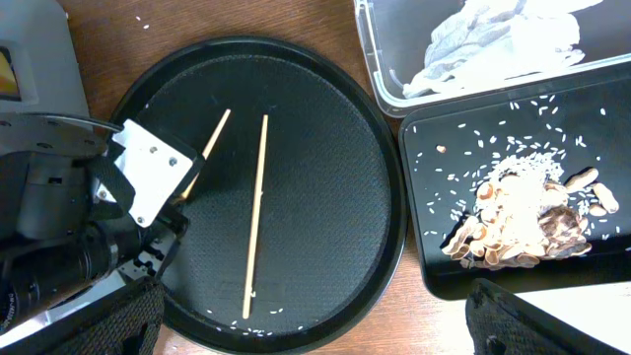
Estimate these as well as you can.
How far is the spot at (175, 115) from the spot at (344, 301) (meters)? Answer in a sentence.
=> The 3D distance between the spot at (175, 115) and the spot at (344, 301) comes to 0.290 meters.
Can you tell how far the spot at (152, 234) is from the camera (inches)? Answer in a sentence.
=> Relative to the camera, the spot at (152, 234) sits at a depth of 10.7 inches.
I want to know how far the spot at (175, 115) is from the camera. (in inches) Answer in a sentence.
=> Seen from the camera, the spot at (175, 115) lies at a depth of 14.7 inches.
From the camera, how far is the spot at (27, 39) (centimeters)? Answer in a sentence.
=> Relative to the camera, the spot at (27, 39) sits at a depth of 33.8 centimeters.
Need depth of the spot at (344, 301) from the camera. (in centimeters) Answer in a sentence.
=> The range from the camera to the spot at (344, 301) is 36.3 centimeters.
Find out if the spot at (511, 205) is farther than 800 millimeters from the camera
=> no
